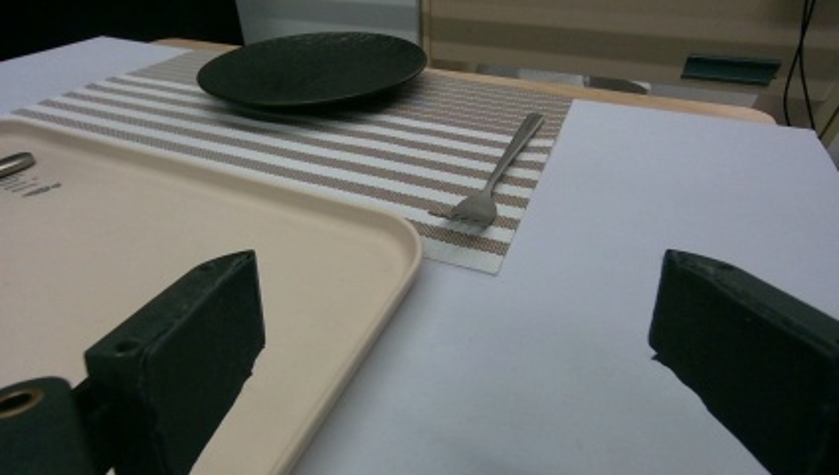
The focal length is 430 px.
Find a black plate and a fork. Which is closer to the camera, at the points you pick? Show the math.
Black plate: pixel (319, 68), depth ≈ 42.4 cm
Fork: pixel (475, 210), depth ≈ 24.7 cm
Comparison: 24.7 < 42.4
Closer to the camera: fork
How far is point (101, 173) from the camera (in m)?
0.28
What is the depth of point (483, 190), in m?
0.26
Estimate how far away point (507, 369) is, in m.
0.17
